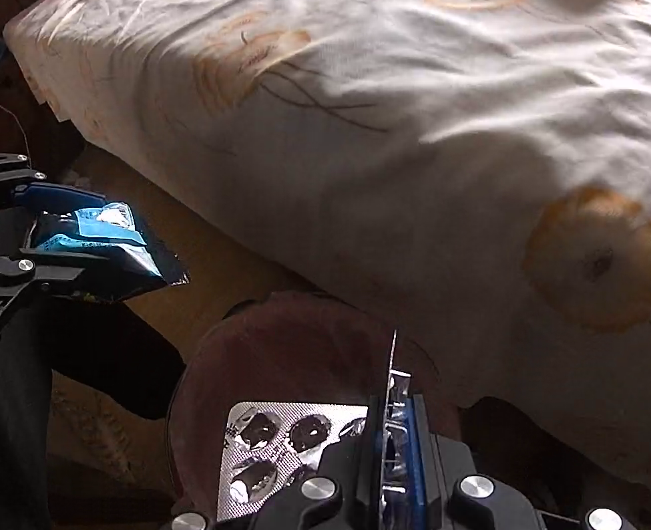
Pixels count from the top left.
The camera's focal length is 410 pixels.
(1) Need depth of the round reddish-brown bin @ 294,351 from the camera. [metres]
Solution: Looks like 0.460 metres.
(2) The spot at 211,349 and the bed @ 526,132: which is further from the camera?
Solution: The spot at 211,349 is further.
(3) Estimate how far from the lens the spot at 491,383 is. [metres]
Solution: That's 0.281 metres.
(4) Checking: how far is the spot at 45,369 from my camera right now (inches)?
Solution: That's 13.3 inches.
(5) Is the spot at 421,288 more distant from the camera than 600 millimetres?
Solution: no
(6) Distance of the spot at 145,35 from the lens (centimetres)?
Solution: Close to 32.6 centimetres.
